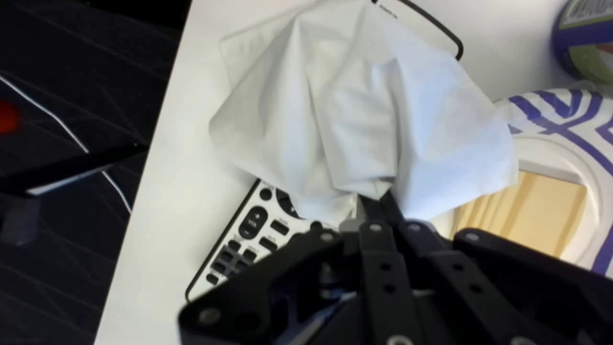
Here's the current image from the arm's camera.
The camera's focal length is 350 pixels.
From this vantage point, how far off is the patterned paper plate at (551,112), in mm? Maybe 174 mm.
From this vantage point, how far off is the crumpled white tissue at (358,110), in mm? Maybe 152 mm.
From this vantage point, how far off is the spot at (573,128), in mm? Maybe 177 mm.
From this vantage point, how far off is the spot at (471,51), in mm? Maybe 182 mm.
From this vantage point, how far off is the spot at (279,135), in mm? Maybe 156 mm.
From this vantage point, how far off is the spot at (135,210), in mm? Maybe 219 mm.
